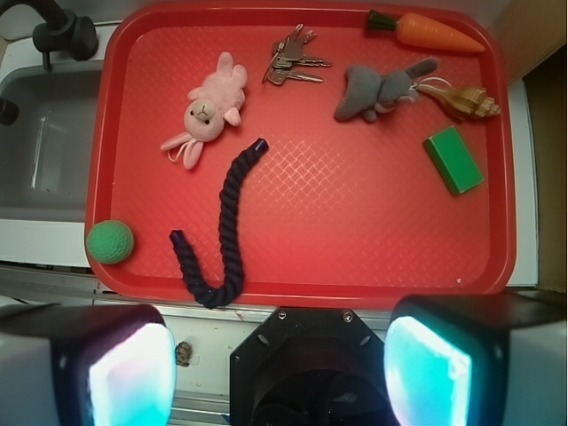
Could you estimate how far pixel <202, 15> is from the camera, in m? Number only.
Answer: 0.295
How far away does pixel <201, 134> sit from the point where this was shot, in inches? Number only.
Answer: 10.5
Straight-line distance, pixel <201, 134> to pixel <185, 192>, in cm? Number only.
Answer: 5.8
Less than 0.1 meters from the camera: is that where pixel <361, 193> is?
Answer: no
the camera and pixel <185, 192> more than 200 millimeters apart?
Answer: yes
